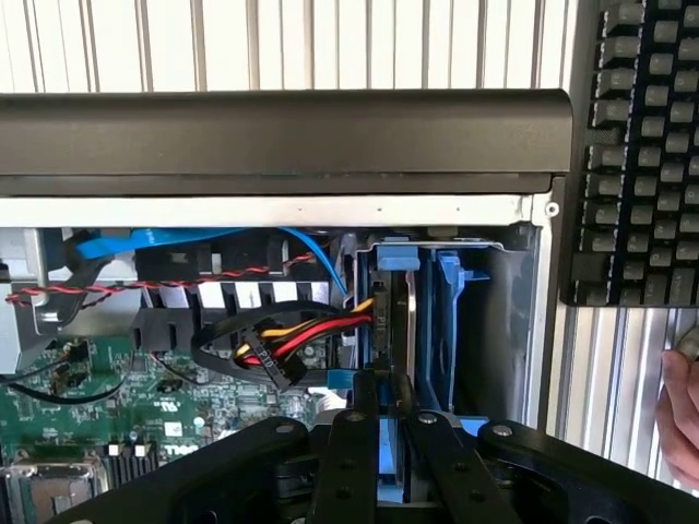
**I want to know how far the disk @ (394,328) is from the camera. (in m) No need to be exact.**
Close to 0.18 m.

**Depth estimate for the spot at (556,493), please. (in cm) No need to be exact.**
I'd estimate 9 cm.

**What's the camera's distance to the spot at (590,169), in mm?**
Looks like 296 mm.

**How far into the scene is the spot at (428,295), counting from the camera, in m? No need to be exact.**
Approximately 0.22 m.

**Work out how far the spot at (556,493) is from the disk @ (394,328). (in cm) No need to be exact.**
approx 10 cm

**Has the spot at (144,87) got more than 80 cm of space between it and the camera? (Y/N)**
N.

